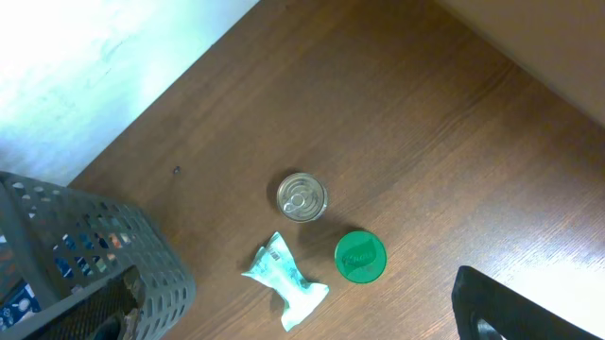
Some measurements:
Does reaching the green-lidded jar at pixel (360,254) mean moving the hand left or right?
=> Right
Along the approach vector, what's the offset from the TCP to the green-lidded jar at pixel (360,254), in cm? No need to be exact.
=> Approx. 24 centimetres
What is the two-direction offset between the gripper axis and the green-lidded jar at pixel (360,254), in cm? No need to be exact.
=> 8 centimetres right, 19 centimetres down
